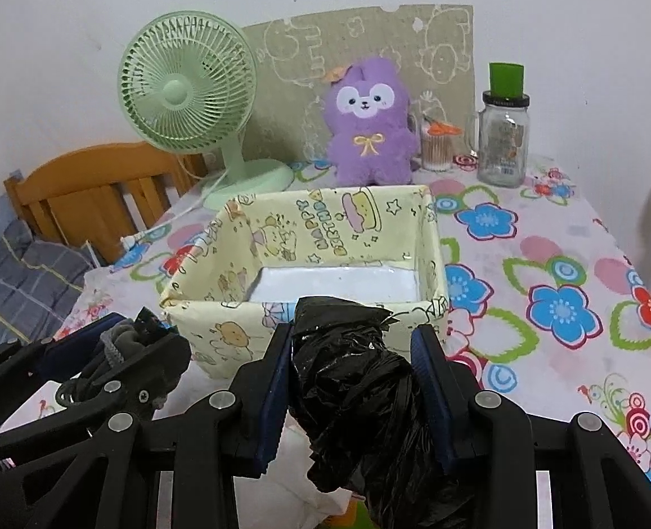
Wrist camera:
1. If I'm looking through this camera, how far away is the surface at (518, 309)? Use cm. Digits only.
28.7
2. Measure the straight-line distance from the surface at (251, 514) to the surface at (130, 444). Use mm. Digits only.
131
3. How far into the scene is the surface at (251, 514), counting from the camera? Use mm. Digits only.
149
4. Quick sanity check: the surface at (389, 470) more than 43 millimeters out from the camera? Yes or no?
yes
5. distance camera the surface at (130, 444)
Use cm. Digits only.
5.9
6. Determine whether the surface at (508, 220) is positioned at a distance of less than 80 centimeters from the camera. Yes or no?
yes
